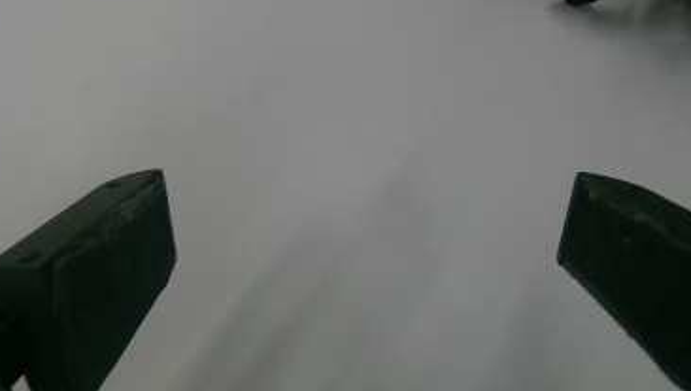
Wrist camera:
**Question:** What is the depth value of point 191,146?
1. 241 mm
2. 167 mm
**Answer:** 2

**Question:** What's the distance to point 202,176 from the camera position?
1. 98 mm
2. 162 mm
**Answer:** 2

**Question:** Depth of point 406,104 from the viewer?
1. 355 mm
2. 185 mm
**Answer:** 2

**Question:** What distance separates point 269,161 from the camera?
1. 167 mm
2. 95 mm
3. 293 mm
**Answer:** 1

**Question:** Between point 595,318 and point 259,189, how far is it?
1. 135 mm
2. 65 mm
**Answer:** 1

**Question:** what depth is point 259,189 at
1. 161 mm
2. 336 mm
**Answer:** 1

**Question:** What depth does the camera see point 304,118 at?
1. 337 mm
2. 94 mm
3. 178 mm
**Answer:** 3

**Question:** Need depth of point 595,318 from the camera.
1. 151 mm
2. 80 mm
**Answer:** 1

